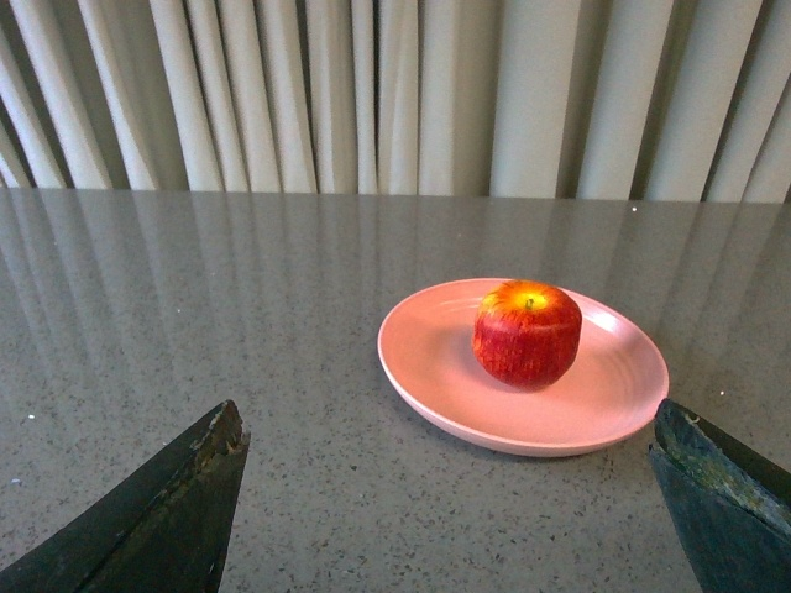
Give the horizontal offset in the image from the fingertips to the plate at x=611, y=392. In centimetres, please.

I'd say 13.8 cm right.

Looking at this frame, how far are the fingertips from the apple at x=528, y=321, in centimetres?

21.6 cm.

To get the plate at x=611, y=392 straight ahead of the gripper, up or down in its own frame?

You'd move down.

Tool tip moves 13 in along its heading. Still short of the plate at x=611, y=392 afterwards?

no

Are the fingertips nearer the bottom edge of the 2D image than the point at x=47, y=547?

No.

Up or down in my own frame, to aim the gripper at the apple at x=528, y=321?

Shift down.

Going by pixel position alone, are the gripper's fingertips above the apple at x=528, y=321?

No.

